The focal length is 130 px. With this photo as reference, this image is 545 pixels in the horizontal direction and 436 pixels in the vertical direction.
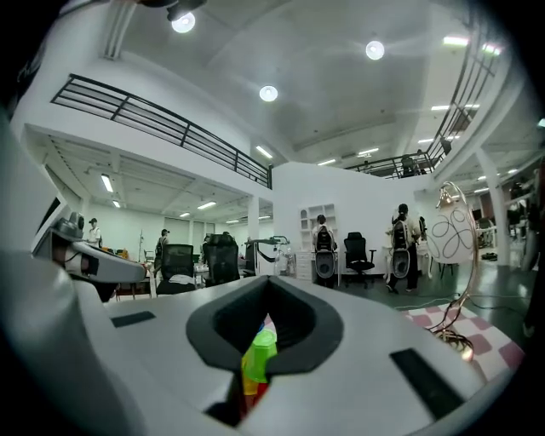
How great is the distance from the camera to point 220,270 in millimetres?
1678

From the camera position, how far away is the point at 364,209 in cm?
269.1

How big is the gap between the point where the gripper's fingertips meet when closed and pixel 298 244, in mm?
3527

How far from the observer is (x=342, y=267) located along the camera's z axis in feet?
8.861

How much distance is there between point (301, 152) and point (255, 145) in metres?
2.769

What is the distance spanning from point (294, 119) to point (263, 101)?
1603 mm

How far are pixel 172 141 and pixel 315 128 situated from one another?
221.22 inches

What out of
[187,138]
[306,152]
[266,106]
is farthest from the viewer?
[306,152]

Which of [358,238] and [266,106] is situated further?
[266,106]

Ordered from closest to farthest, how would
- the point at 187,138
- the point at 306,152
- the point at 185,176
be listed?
the point at 187,138 → the point at 185,176 → the point at 306,152

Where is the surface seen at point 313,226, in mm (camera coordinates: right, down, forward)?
(1164, 331, 3286)

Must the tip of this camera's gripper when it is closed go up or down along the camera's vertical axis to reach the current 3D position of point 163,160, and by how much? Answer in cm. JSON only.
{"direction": "up", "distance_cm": 103.2}

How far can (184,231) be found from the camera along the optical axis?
5.913m

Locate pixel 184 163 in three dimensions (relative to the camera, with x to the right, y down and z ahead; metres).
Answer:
(-1.683, -0.998, 2.183)

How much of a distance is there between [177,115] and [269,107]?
3.242 m

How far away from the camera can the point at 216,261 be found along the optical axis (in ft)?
5.561

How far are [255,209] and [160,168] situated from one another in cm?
263.8

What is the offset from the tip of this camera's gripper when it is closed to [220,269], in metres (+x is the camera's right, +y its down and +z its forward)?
(-0.682, 0.729, 1.576)

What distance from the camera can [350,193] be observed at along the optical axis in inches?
115.14

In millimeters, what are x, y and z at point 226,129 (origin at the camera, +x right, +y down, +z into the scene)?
(-1368, -2689, 3513)

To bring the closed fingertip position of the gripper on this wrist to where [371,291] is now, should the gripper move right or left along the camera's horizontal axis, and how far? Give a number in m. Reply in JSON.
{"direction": "right", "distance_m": 1.844}

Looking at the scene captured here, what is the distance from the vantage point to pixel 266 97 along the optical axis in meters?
2.964

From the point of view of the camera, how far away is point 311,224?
3.302 meters

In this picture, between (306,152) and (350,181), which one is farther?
(306,152)

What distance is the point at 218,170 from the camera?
2.823 metres

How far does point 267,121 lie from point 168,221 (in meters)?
6.412

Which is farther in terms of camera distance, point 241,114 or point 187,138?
point 241,114
